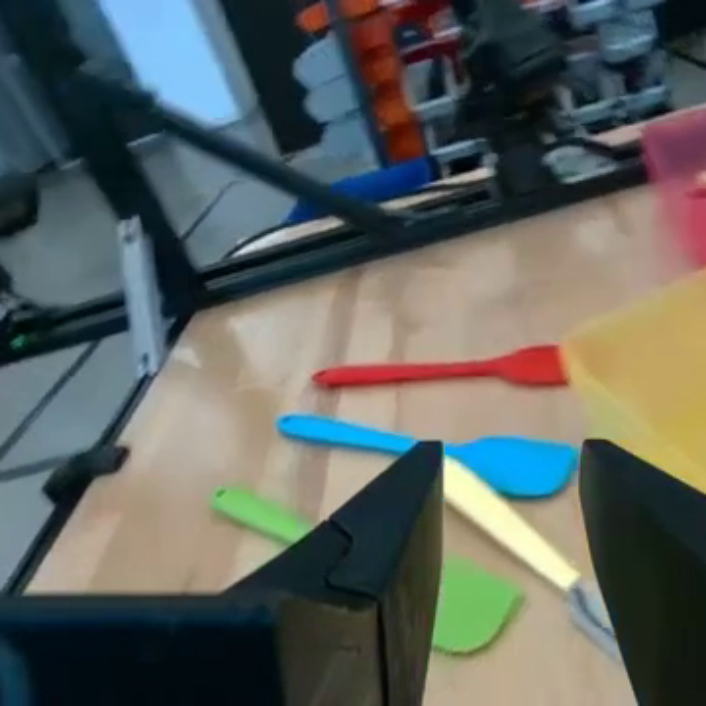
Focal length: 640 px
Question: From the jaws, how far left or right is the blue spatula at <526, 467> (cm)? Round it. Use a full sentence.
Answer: The lateral shift required before the jaws line up with the blue spatula at <526, 467> is 3 centimetres right.

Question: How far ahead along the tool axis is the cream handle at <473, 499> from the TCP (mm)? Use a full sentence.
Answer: Depth-wise, along the approach, the cream handle at <473, 499> lies in front of the fingers by 177 millimetres.

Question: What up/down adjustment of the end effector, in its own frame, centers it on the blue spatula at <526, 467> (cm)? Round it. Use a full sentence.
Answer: In the gripper's frame, the vertical correction needed to align with the blue spatula at <526, 467> is 12 centimetres down.

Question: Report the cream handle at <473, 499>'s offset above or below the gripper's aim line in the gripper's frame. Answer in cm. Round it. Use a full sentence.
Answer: The gripper's vertical error to the cream handle at <473, 499>, expressed in its own frame, is 12 centimetres down.

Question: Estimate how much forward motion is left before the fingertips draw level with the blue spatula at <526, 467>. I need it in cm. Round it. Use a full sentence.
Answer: Moving straight along its axis, the tool tip reaches the level of the blue spatula at <526, 467> after 20 centimetres.

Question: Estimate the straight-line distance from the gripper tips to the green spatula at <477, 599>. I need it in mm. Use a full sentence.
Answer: The green spatula at <477, 599> sits 191 millimetres from the gripper's fingertips.

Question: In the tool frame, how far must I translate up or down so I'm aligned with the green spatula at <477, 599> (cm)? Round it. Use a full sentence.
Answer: In the gripper frame, the vertical correction needed to align with the green spatula at <477, 599> is 14 centimetres down.

